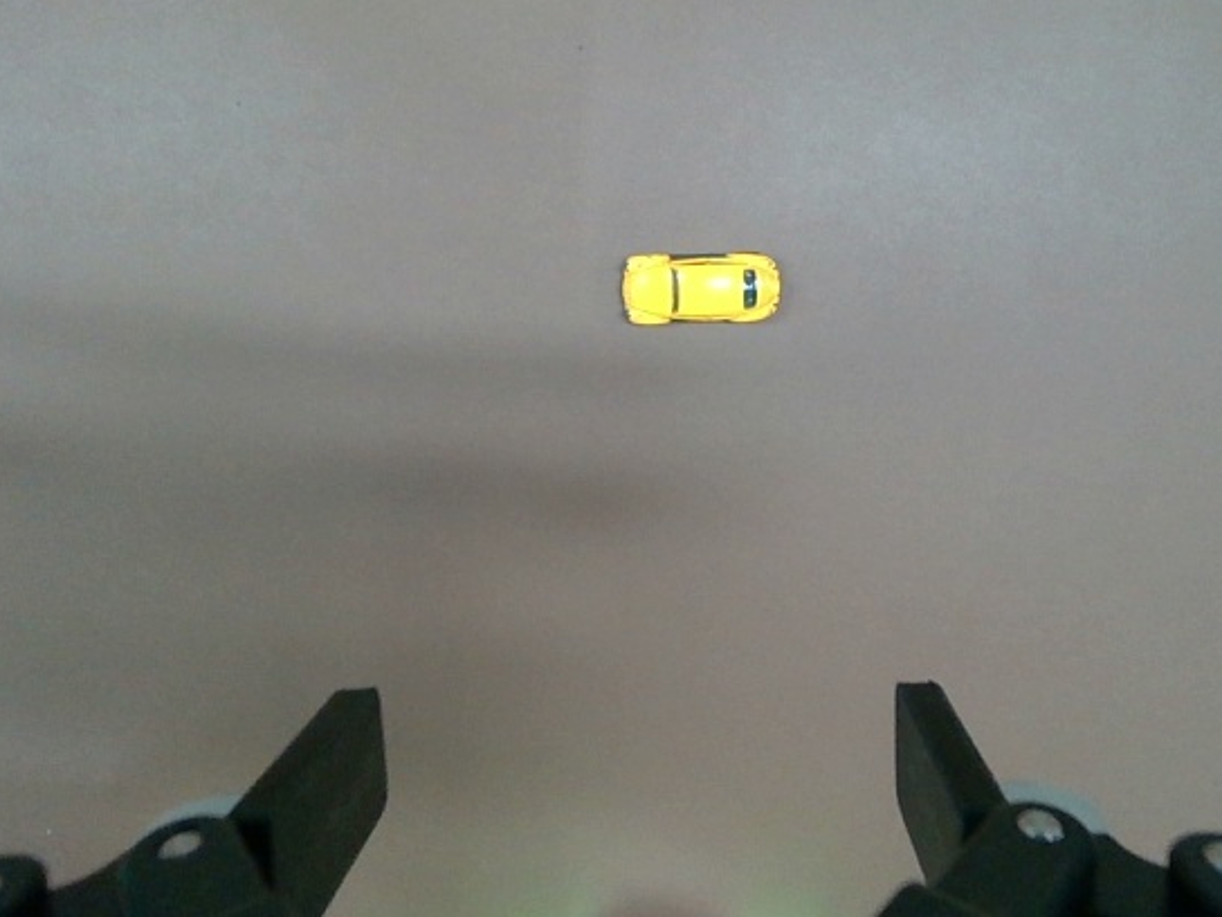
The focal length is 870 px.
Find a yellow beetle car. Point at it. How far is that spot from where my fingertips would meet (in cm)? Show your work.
Where the fingertips would meet: at (642, 697), depth ≈ 16.4 cm
Yellow beetle car: at (666, 286), depth ≈ 57.1 cm
Forward = object depth - fingertip depth = 57.1 - 16.4 = 40.7 cm
Right of the fingertips ≈ -1.1 cm
Down from the fingertips ≈ -12.2 cm
Straight-line distance = √(forward² + right² + down²) = √(40.7² + (-1.1)² + (-12.2)²) = 42.5 cm
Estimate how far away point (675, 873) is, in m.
0.684
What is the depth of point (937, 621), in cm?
63.9
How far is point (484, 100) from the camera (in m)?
0.597
